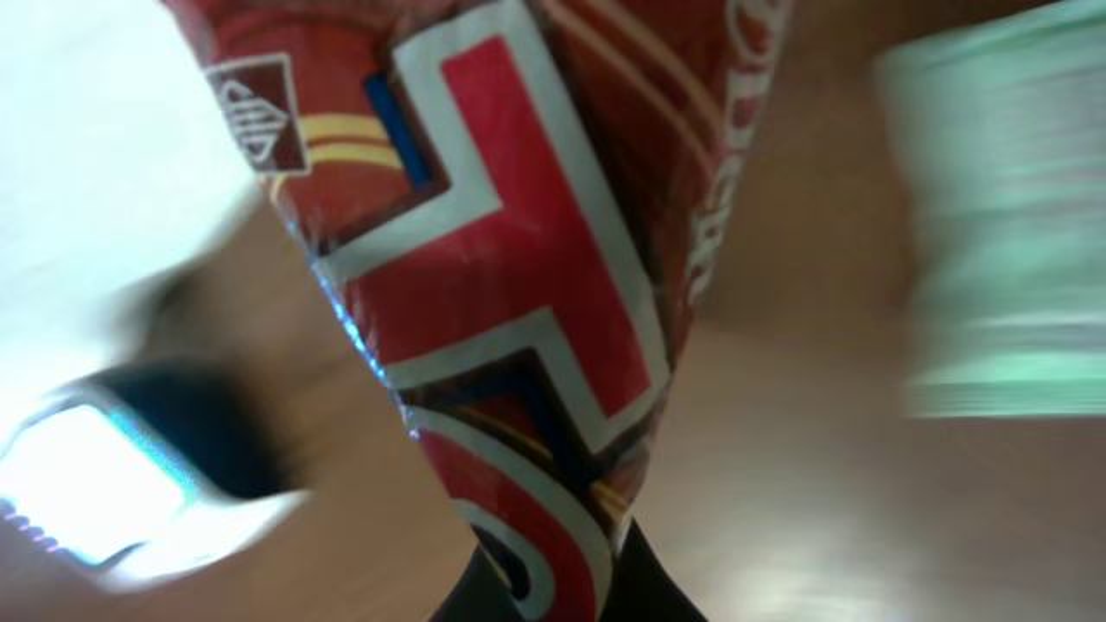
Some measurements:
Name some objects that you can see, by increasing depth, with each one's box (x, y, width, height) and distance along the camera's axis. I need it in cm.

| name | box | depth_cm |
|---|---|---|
| green plastic packet | [880, 0, 226, 416] | 17.1 |
| black and white device | [0, 363, 306, 228] | 28.3 |

